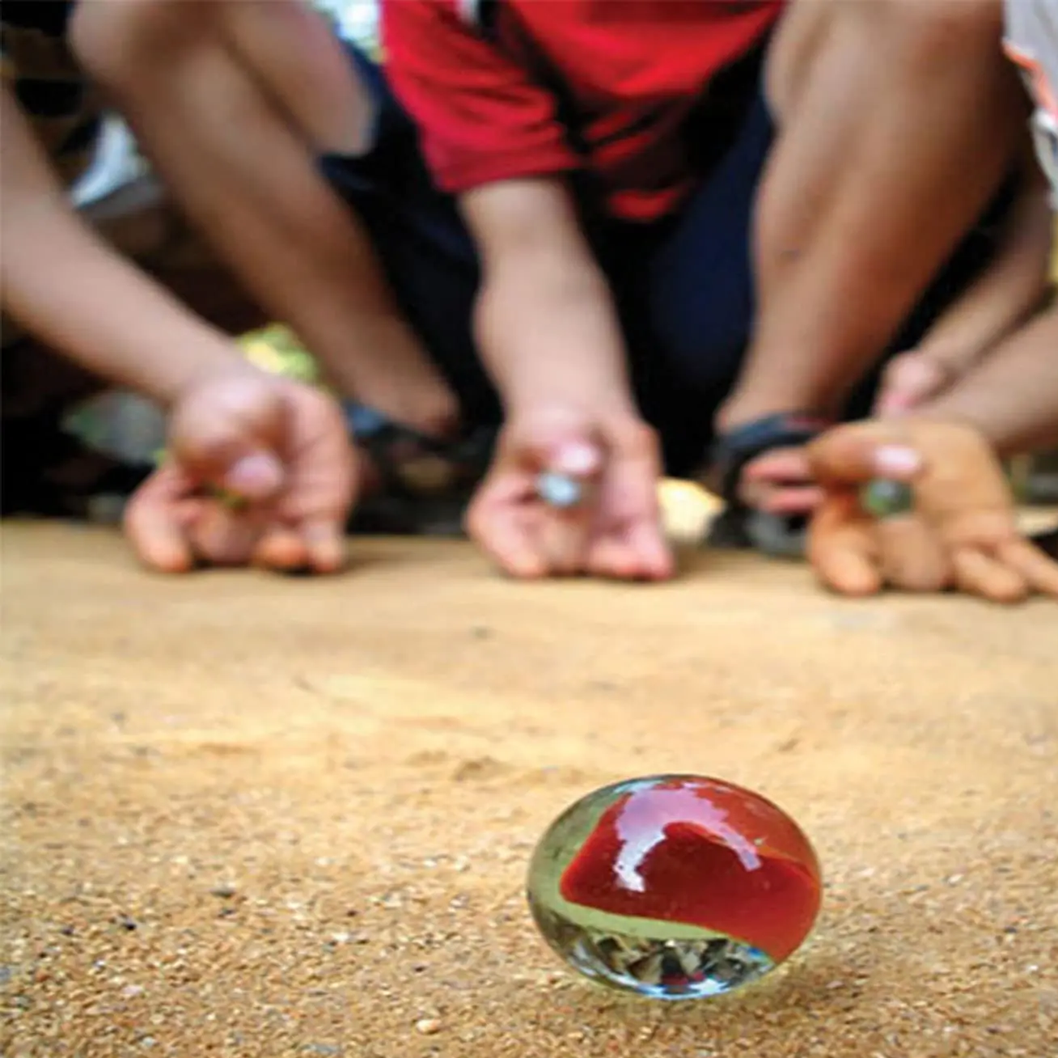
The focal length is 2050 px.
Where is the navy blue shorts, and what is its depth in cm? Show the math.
Position in the image: (636, 262)
Edges: (325, 175), (937, 311)
Apparent size = √((937 - 325)² + (311 - 175)²) = 627 px
True size ≈ 36.0 cm
Depth = focal length × true size / apparent size = 2050 × 36.0 / 627 = 117.7 cm
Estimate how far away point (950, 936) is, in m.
0.576
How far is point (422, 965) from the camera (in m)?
0.565
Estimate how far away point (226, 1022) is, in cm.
54.4
